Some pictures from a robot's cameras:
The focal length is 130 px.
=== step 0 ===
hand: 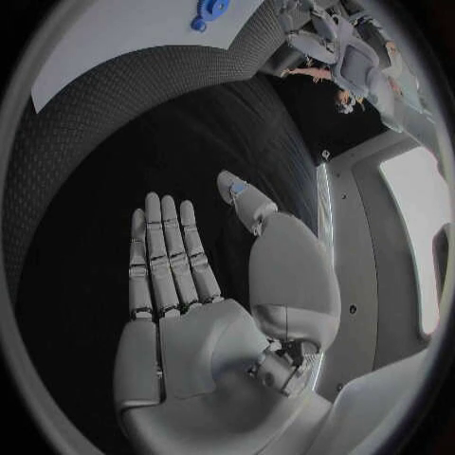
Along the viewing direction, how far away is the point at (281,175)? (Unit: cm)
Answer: 141 cm.
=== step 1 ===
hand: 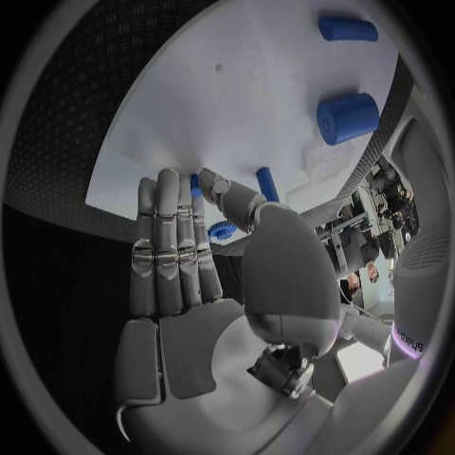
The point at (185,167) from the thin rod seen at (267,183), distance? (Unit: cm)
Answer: 8 cm.
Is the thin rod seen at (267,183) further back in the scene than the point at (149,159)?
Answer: Yes.
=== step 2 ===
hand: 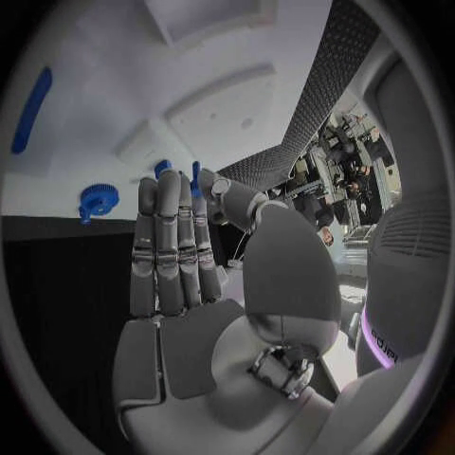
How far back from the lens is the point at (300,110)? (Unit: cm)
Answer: 15 cm.
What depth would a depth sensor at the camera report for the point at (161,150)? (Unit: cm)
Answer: 13 cm.
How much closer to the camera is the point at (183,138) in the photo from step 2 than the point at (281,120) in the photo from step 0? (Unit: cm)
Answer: 164 cm.
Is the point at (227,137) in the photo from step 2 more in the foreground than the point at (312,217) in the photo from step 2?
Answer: Yes.
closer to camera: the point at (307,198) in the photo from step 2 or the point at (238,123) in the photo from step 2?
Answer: The point at (238,123) in the photo from step 2.
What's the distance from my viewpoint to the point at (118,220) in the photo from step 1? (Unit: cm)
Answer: 18 cm.
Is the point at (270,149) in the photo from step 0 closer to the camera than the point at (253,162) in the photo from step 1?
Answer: No.
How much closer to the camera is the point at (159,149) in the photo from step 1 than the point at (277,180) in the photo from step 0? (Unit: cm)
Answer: 124 cm.
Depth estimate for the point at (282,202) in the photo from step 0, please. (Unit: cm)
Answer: 132 cm.
